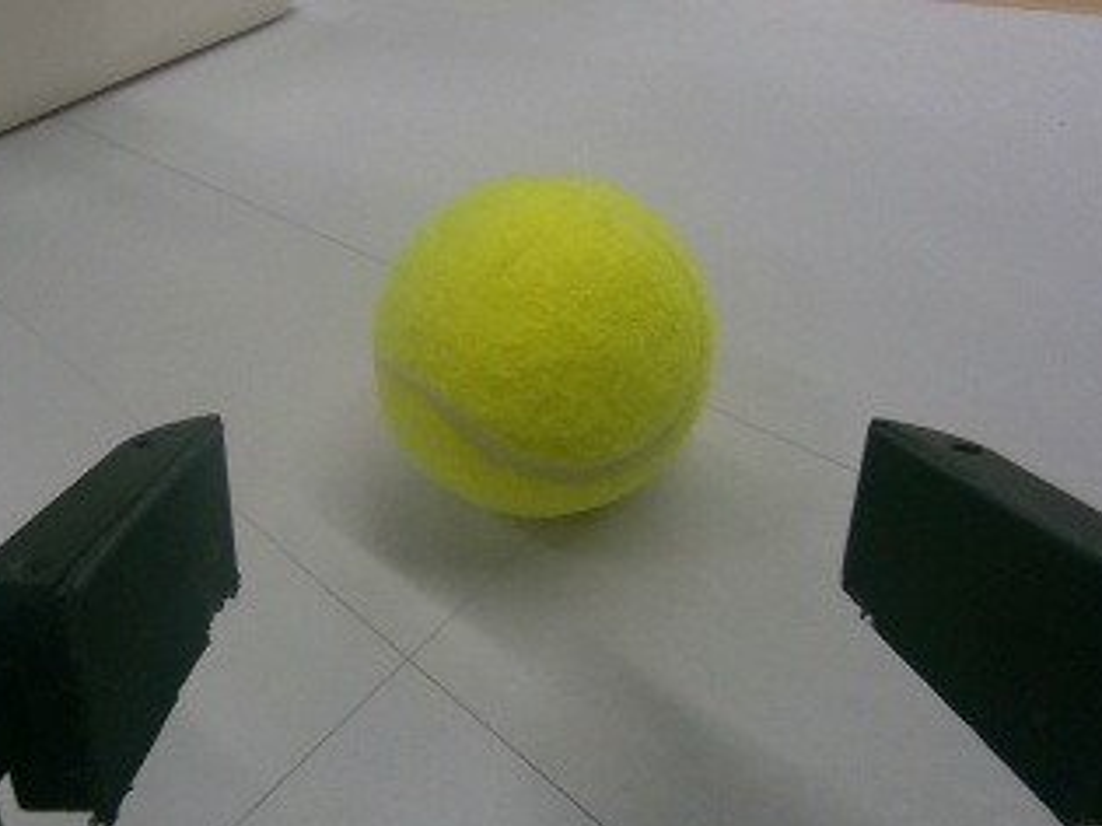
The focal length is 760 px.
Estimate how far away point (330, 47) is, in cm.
41.8
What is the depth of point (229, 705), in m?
0.142
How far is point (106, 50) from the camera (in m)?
0.383
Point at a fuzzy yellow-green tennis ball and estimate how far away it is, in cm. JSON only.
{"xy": [544, 306], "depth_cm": 12.3}
